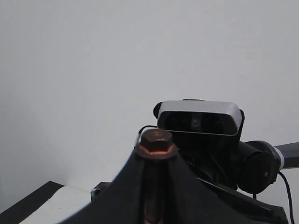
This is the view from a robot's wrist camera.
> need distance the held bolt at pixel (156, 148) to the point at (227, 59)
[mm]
535 mm.
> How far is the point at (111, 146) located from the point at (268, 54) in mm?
518 mm.
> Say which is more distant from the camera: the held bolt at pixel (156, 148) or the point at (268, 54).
The point at (268, 54).
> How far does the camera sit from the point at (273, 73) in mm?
572 mm.
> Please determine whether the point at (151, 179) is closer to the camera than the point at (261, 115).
Yes.
